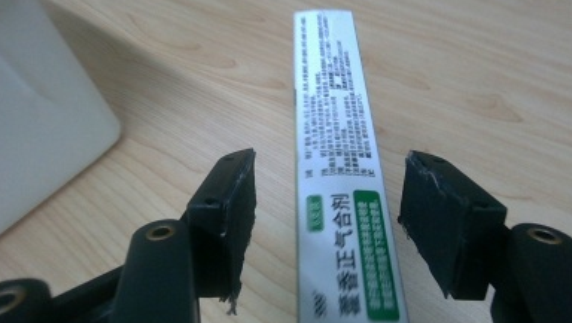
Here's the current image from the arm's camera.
Can you tell how far the carton at column 340, row 131 is from the camera?
Approximately 13.2 cm.

I'd like the distance from the camera to the point at column 528, row 235.
Approximately 6.5 cm.

Is the point at column 215, row 218 nearer to the camera than the point at column 52, row 52, or the other way round?
The point at column 215, row 218.

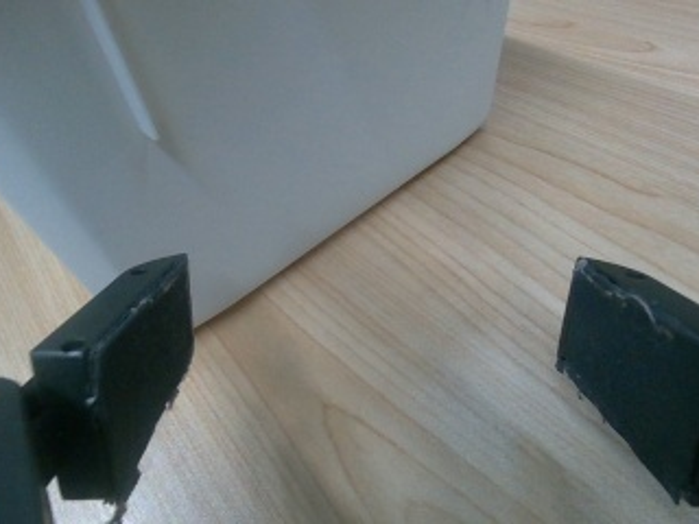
Can you tell how far the point at column 645, row 433 is from the camera?
Approximately 7.6 cm.

I'd like the distance from the camera to the box wall at column 304, row 121.
Approximately 12.5 cm.

Is the point at column 86, row 75 nearer to the camera than the point at column 461, row 494, or the other way round?
The point at column 86, row 75.

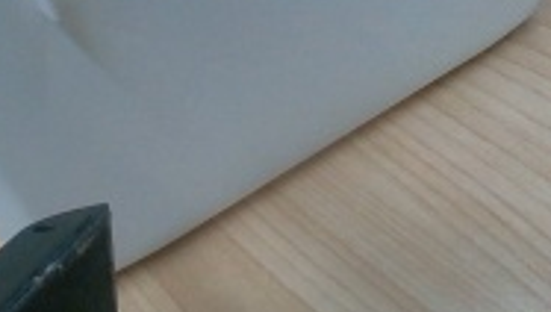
Can you tell how far the point at column 225, row 216 is from the camera?
Approximately 15.7 cm.

I'd like the distance from the camera to the box wall at column 266, row 13.
Approximately 12.5 cm.

Is the point at column 266, row 39 nearer to the camera than the point at column 30, row 13, or the other way round?
The point at column 30, row 13.

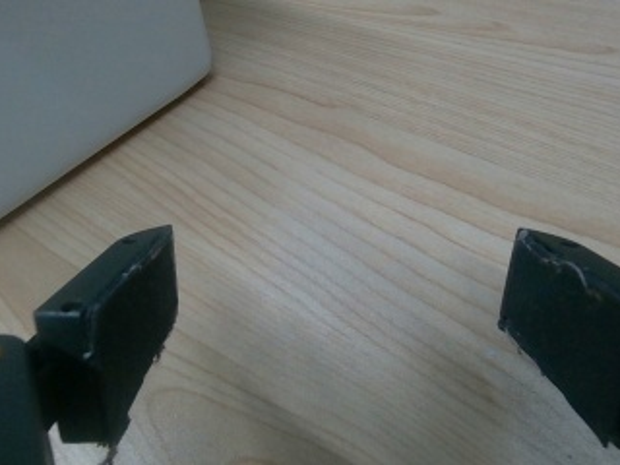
Can you tell how far the box at column 24, row 107 is from the camera?
Approximately 13.9 cm.

I'd like the distance from the camera to the point at column 572, row 423.
Approximately 10.3 cm.

Is the point at column 183, row 314 nearer to the camera than the point at column 152, row 243, or the other way round?
The point at column 152, row 243.

